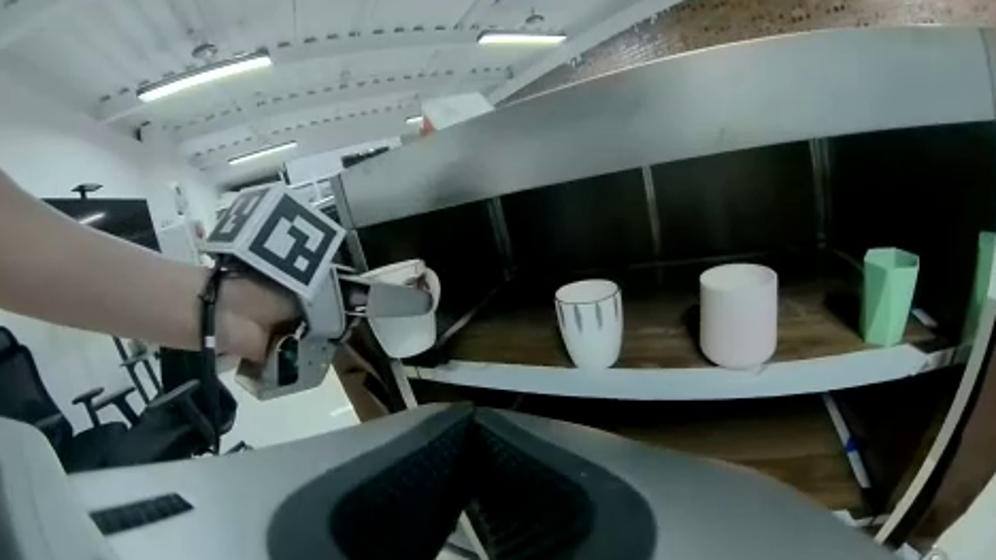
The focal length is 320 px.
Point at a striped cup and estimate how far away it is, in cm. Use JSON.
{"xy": [588, 320], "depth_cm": 33.9}
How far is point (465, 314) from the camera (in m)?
0.641
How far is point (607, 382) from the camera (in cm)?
35.0
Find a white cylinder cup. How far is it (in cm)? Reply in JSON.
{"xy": [739, 316], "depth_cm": 26.9}
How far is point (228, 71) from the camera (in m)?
1.964
